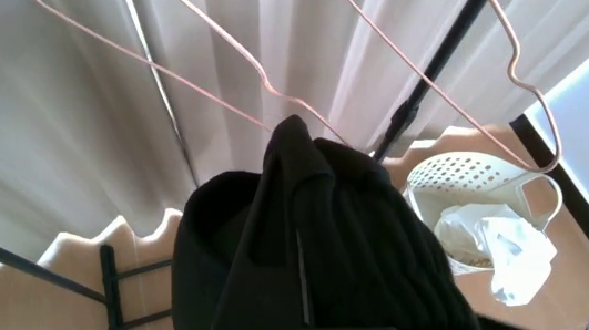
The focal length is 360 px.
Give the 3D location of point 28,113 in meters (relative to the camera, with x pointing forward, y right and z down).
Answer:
(0.681, -0.518, -0.101)

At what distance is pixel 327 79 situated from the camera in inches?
35.50

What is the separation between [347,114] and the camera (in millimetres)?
1179

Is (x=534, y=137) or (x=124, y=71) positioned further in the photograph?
(x=534, y=137)

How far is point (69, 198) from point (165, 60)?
1.886 feet

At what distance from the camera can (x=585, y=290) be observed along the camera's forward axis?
53.80 inches

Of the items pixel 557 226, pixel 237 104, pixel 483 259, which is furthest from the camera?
pixel 557 226

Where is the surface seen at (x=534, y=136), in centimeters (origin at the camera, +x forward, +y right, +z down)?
(158.8, 101.9, -12.1)

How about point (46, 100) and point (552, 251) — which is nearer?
point (46, 100)

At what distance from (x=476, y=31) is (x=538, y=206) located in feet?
1.919

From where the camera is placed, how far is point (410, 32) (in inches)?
34.22

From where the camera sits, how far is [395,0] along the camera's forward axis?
79.5 cm

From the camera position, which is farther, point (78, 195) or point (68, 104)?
point (78, 195)

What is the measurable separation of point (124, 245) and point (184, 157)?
538 millimetres

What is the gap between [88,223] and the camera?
113.7 cm

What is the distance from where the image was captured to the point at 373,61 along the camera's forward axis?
0.970 meters

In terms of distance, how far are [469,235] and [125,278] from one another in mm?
1135

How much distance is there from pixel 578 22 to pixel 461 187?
59.8cm

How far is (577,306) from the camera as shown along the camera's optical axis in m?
1.337

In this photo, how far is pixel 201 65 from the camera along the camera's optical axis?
29.32 inches

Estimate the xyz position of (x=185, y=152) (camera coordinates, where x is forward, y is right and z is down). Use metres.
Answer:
(0.924, -0.280, -0.033)

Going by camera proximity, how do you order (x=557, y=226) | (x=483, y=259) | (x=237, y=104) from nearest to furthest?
1. (x=237, y=104)
2. (x=483, y=259)
3. (x=557, y=226)

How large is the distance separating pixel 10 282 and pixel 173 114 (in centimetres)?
93.3
